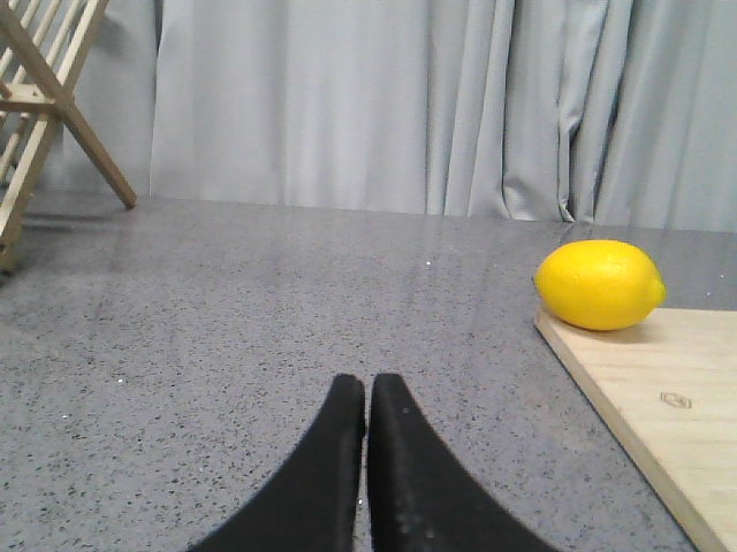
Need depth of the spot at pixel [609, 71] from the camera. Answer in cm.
about 72.1 centimeters
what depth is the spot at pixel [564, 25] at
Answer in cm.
about 69.8 centimeters
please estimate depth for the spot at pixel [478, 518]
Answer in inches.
about 2.7 inches
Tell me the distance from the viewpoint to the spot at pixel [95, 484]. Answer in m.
about 0.275 meters
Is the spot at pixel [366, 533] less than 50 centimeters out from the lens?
yes
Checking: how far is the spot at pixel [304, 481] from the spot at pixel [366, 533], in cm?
about 20.4 centimeters
